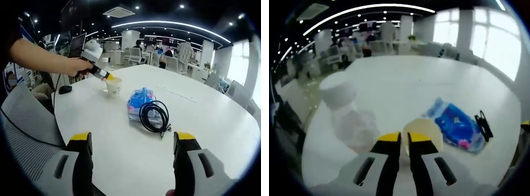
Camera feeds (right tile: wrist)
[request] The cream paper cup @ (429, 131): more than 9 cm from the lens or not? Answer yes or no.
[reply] yes
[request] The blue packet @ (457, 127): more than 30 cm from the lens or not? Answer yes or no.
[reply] no
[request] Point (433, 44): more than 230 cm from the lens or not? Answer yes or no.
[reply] no
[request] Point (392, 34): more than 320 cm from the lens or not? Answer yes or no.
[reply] no
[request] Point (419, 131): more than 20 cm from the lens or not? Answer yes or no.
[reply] no
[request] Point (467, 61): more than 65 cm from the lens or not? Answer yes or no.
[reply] yes
